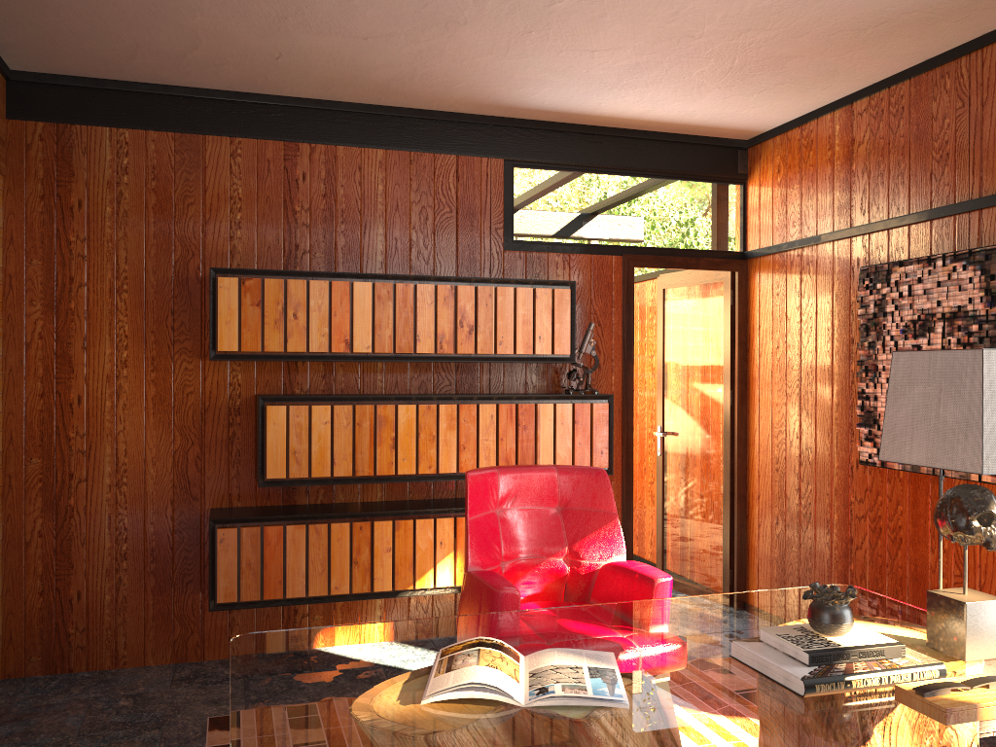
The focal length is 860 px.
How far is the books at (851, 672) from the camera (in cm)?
197.7
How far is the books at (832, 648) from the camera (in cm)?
199.4
